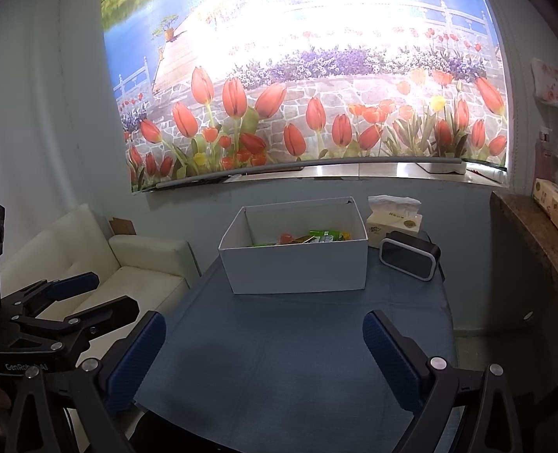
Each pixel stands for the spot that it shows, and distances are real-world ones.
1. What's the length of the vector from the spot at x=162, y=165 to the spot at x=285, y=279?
About 683 mm
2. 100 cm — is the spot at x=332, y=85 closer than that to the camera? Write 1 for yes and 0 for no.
1
